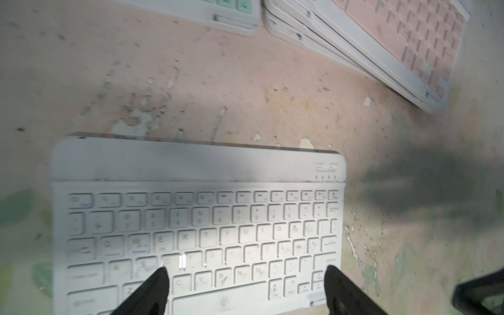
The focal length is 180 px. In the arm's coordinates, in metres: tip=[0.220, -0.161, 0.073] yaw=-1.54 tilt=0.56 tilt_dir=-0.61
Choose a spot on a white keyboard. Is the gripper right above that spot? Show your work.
White keyboard: pixel (245, 242)
Going straight down, the gripper lands at: (223, 223)
Offset right in the picture ~ 0.020 m
Offset up in the picture ~ -0.019 m
Picture right, in the arm's axes = (cos(yaw), sin(yaw)) = (cos(-1.54), sin(-1.54)) = (0.031, -1.000)
Picture up, in the arm's axes = (-sin(yaw), cos(yaw)) = (1.000, 0.031)
Move = offset right * picture right + offset up * picture up = 0.020 * (0.031, -1.000) + (-0.019) * (1.000, 0.031) = (-0.018, -0.021) m
Goal = tip + move = (0.220, -0.161) + (-0.018, -0.021) = (0.202, -0.182) m
Distance to move = sqrt((-0.018)**2 + (-0.021)**2) = 0.028 m
Lined up (within 0.02 m)? 0.028 >= 0.02, so no
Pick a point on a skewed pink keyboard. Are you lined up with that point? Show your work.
Skewed pink keyboard: pixel (415, 27)
Going straight down, the gripper lands at: (223, 223)
Offset right in the picture ~ 0.201 m
Offset up in the picture ~ 0.181 m
Picture right, in the arm's axes = (cos(yaw), sin(yaw)) = (cos(-1.54), sin(-1.54)) = (0.031, -1.000)
Picture up, in the arm's axes = (-sin(yaw), cos(yaw)) = (1.000, 0.031)
Move = offset right * picture right + offset up * picture up = 0.201 * (0.031, -1.000) + 0.181 * (1.000, 0.031) = (0.187, -0.195) m
Goal = tip + move = (0.220, -0.161) + (0.187, -0.195) = (0.407, -0.356) m
Distance to move = sqrt(0.187**2 + (-0.195)**2) = 0.270 m
Lined up (within 0.02 m)? 0.270 >= 0.02, so no
